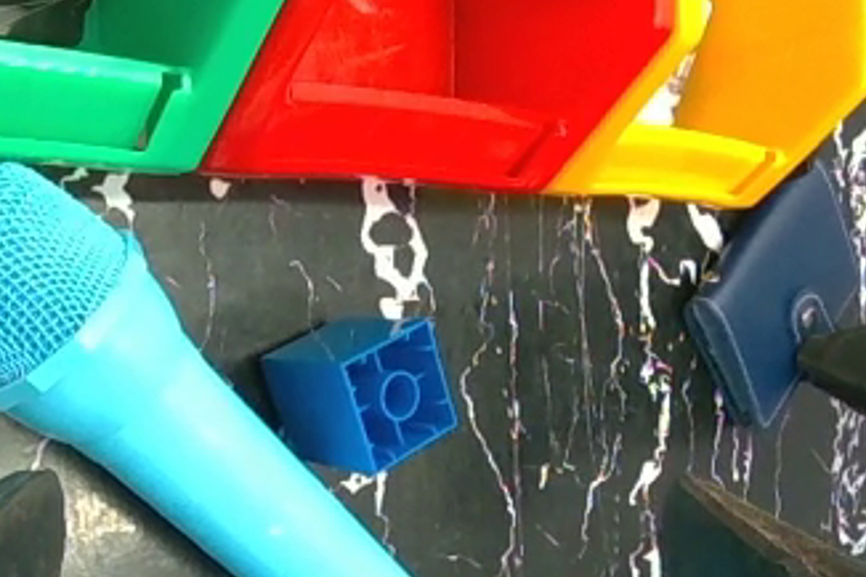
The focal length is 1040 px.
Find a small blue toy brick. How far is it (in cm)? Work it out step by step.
Pixel: (359, 389)
Edge pixels: (338, 323), (388, 466)
Size in pixels = sqrt((388 - 338)**2 + (466 - 323)**2) = 151 px
True size ~ 4.3 cm
Distance = focal length * true size / size in pixels = 1040 * 4.3 / 151 = 29.6 cm
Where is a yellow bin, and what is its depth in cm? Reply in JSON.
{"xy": [792, 46], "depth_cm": 37.1}
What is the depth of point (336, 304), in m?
0.314
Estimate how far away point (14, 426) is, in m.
0.253
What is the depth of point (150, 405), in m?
0.231
